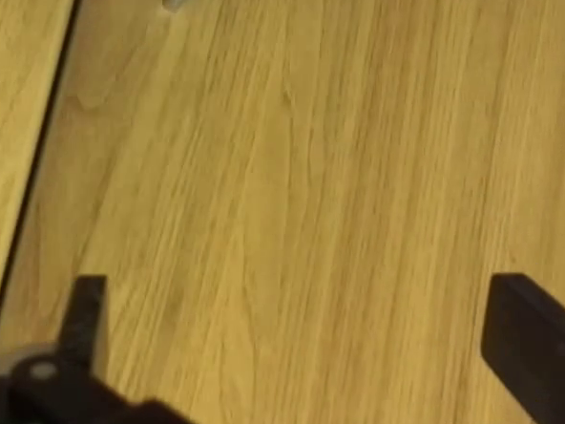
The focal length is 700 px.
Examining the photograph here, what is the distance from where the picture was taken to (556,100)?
38.4cm

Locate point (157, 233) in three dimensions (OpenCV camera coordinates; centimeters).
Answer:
(-5.1, 0.9, 28.3)

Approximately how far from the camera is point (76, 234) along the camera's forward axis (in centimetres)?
26.9

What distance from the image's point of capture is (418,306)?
13.11 inches

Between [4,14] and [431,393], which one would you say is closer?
[4,14]

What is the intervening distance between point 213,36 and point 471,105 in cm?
13.5

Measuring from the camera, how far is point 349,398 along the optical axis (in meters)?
0.311

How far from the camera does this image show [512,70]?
0.374 metres

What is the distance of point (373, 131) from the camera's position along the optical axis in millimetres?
334

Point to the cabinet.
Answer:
[324,107]

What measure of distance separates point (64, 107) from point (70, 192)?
0.035 metres

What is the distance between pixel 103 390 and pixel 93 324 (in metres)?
0.024

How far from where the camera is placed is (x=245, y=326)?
0.295 m

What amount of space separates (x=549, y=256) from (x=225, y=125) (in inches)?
6.92

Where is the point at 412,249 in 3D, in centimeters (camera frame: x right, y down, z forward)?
(5.8, 1.7, 33.5)

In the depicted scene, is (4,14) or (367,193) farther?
(367,193)

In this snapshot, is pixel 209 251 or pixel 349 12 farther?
pixel 349 12

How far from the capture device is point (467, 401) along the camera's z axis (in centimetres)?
33.7
